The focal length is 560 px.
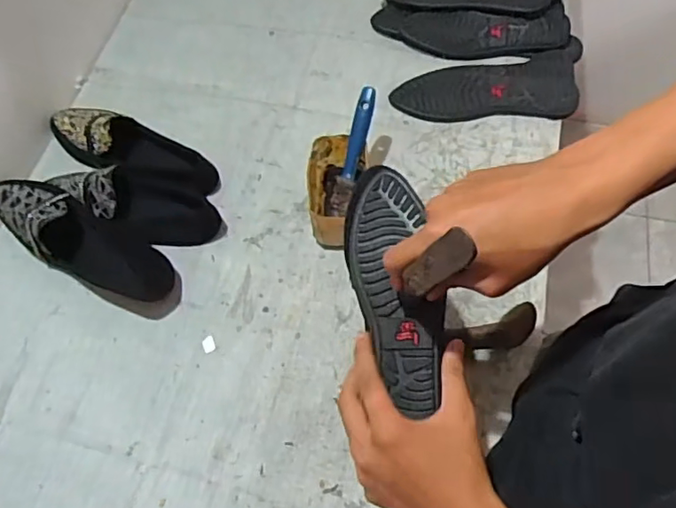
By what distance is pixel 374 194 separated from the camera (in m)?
0.49

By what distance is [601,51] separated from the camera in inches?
56.83

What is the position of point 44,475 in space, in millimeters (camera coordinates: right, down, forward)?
(-298, 225, 571)

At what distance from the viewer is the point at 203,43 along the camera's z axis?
0.86m

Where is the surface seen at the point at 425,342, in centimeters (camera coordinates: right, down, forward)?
(7.1, 7.2, 45.6)

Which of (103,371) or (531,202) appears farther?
(103,371)

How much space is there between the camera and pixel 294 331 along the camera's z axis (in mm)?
643

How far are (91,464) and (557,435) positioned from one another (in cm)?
45.0

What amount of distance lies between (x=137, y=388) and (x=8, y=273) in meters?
0.23

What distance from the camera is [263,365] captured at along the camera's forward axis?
2.051 feet

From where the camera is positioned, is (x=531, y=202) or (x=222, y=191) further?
(x=222, y=191)

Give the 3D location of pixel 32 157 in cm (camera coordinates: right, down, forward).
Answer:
(-47.3, -14.9, 87.0)

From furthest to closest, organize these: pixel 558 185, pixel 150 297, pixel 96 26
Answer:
pixel 96 26 → pixel 150 297 → pixel 558 185

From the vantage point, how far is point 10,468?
0.57 meters

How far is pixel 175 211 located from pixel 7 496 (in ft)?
1.15

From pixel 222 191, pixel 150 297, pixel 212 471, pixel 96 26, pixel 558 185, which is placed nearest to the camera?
pixel 558 185

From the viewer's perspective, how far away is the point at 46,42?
79.2 cm

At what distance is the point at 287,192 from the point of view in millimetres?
730

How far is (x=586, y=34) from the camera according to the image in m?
1.41

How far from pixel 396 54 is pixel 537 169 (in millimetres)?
515

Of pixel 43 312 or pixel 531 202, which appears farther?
pixel 43 312

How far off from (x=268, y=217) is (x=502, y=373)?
33.6 centimetres

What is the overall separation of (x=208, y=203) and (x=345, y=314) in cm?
22.5
